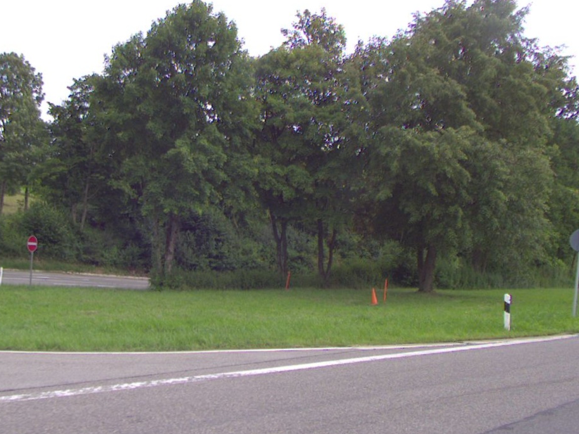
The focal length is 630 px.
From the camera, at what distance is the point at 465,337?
1560 cm

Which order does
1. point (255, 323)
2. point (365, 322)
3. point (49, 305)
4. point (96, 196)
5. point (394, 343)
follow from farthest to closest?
point (96, 196)
point (49, 305)
point (365, 322)
point (255, 323)
point (394, 343)

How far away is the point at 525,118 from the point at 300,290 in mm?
13153

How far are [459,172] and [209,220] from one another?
3040 centimetres

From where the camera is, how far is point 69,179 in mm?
49323

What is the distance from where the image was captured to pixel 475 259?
51.3 m

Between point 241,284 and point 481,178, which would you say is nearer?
point 481,178

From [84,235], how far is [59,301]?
2809 centimetres

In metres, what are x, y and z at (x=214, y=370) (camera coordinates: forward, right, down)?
(9.21, -1.10, 2.19)

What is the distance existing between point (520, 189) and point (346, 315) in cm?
1327

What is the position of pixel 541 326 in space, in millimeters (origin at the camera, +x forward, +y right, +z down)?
(18340, 6552, 2863)

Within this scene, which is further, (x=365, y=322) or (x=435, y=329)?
(x=365, y=322)

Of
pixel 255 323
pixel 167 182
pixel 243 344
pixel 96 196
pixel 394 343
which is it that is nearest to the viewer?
pixel 243 344

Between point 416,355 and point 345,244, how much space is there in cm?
5700

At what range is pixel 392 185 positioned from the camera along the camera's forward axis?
3079 centimetres

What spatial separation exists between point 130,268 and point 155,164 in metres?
21.6

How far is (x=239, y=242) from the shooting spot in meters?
59.0

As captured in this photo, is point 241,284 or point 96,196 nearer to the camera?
point 241,284

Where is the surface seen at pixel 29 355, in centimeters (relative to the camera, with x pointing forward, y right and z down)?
(1021, -448, 231)

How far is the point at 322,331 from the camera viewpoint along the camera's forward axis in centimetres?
1433

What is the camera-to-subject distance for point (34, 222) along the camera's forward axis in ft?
149

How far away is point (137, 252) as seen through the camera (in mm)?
50183

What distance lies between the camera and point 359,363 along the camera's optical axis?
34.5 feet
